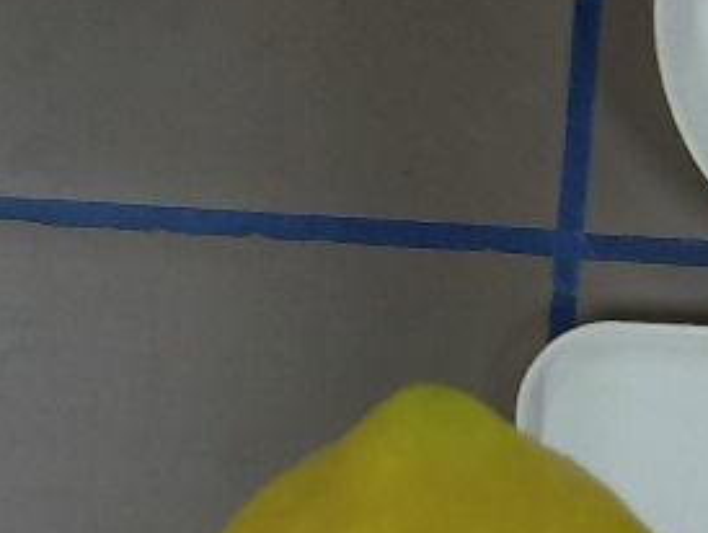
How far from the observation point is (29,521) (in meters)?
0.470

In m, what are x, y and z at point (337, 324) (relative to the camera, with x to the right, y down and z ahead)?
(-0.006, 0.022, 0.451)

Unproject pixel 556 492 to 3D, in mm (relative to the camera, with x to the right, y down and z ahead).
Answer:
(21, 24, 126)

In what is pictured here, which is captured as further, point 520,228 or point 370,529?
point 520,228

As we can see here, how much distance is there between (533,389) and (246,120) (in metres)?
0.146

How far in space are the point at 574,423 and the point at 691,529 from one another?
6.2cm

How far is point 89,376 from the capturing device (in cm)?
45.8

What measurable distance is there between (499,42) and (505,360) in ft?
0.388

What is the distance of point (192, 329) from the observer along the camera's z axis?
453mm

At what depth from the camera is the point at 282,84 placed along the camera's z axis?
1.426 ft

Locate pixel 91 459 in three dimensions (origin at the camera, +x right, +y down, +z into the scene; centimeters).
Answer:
(-10.2, 7.5, 46.4)

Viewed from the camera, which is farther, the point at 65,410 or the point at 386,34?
the point at 65,410

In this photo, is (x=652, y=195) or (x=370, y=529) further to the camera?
(x=652, y=195)

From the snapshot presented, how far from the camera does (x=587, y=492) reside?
0.426 ft

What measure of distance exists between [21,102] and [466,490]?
0.354 m

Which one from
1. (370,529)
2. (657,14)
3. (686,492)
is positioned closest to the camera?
(370,529)

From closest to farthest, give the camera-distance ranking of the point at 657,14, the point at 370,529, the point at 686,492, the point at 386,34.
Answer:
the point at 370,529, the point at 657,14, the point at 386,34, the point at 686,492

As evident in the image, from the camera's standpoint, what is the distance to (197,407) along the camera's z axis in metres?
0.459

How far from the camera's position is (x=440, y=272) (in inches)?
17.58

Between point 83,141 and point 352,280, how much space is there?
11.2 centimetres

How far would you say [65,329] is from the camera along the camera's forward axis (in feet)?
1.492

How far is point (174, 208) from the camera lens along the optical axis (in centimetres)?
44.5

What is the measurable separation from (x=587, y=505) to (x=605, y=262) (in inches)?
12.82
